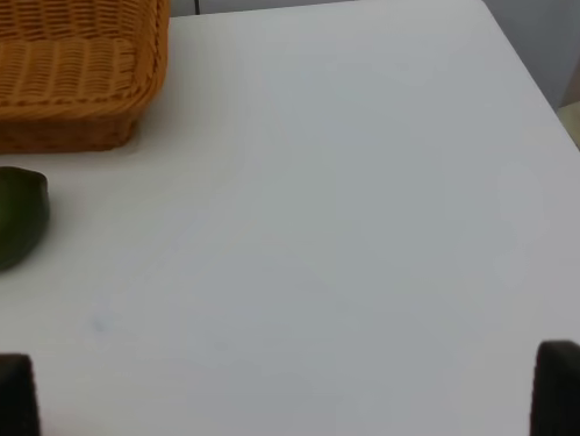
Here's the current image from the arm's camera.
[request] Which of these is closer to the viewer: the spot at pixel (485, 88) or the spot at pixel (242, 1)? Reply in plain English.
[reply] Going with the spot at pixel (485, 88).
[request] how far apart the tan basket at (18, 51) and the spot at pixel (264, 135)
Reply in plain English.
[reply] Estimated: 249 mm.
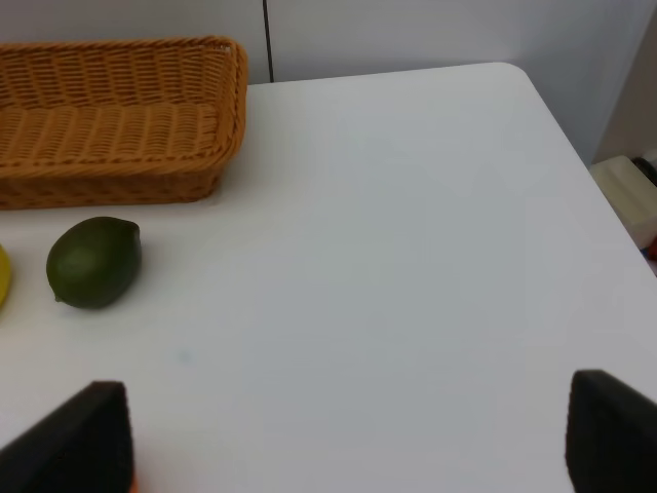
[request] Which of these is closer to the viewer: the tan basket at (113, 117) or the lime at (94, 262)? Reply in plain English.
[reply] Going with the lime.
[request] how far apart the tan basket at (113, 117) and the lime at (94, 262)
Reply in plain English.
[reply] Estimated: 245 mm.
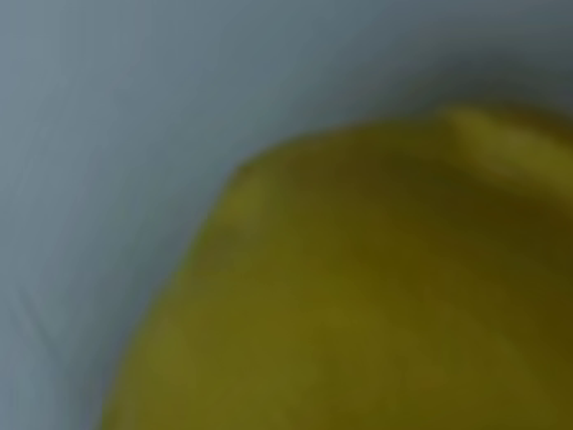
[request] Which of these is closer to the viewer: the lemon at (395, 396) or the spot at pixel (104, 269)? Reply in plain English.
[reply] Going with the lemon at (395, 396).
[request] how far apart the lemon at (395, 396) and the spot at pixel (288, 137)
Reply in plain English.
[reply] Estimated: 52 mm.
